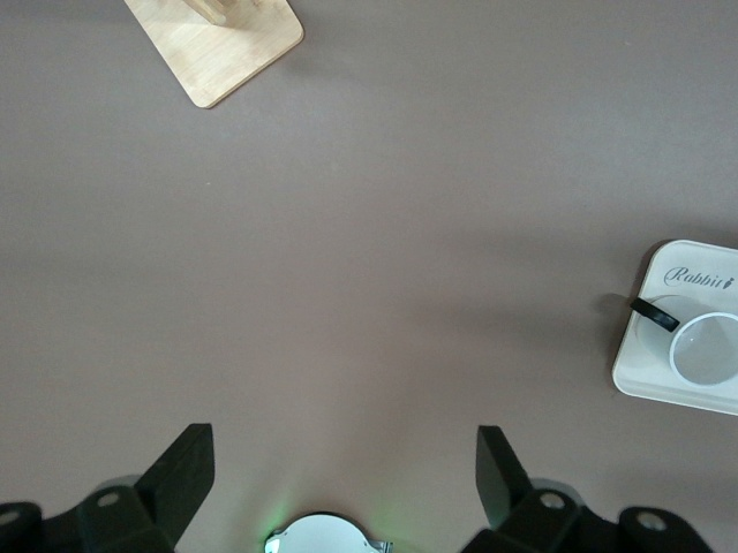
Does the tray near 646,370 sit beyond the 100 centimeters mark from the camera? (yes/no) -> no
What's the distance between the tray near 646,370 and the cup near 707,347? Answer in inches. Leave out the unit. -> 3.0
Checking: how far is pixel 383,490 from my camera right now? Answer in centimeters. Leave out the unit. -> 67.6
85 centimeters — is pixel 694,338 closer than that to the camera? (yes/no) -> yes
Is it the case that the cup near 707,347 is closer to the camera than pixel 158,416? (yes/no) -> yes
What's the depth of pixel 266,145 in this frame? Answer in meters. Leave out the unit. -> 0.565
